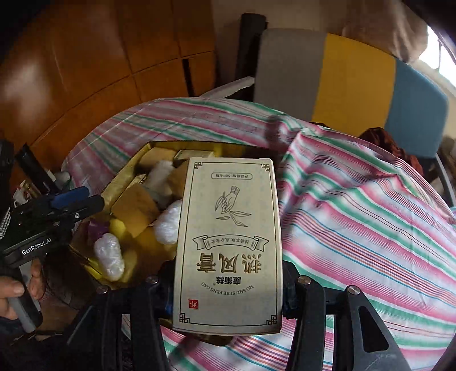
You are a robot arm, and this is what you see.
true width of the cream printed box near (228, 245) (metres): 0.055
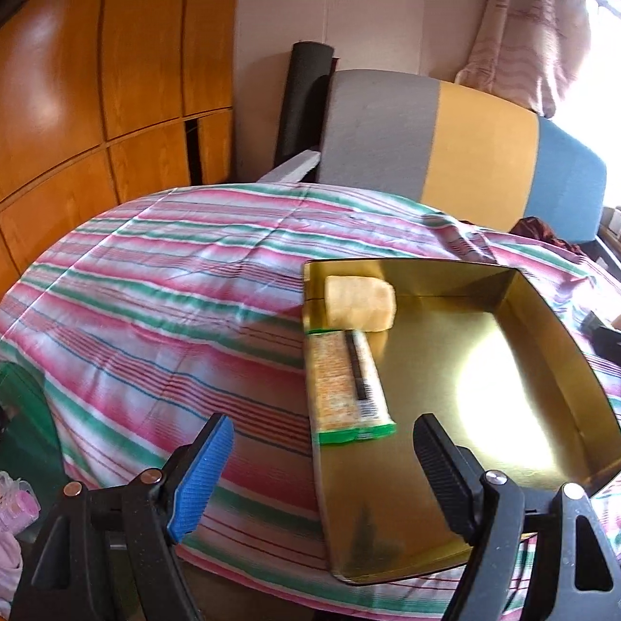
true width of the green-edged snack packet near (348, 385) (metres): 0.057
